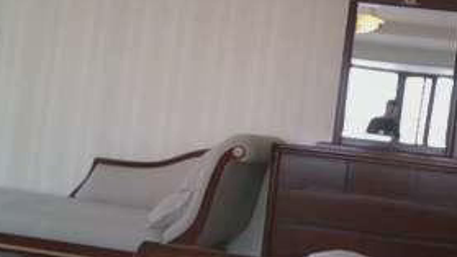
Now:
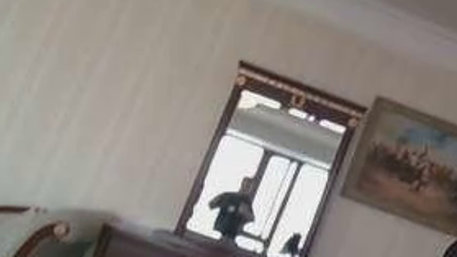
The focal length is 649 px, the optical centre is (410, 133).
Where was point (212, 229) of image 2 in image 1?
[365, 133]
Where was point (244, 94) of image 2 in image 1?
[361, 5]
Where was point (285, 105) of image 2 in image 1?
[400, 6]
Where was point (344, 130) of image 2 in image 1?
out of view
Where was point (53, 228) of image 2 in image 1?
[232, 151]
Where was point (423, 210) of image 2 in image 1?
out of view
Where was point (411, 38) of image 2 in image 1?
out of view
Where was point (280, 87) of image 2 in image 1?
out of view
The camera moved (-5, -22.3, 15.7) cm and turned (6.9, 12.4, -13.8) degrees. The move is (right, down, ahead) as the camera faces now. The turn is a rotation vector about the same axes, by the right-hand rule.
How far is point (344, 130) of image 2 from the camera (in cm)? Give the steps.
In image 1: out of view, so can't triangulate
Depth by eye ~ 345.4 cm
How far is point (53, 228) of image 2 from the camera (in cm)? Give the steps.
In image 1: (232, 151)
Lens distortion: small
With the camera's turn undone = (232, 151) rotated by (-6.9, -12.4, 13.8) degrees = (59, 169)
Parallax in y = 169 - 228 = -59 px
Pixels from centre = 169 - 133 = 36 px
Depth = (focal length * move down - pixels from centre * move ahead) / parallax = (649 * (-22.3) - 36 * 15.7) / (-59) = (-14472.7 - 565.2) / (-59) = -15037.9 / (-59) = 254.9 cm
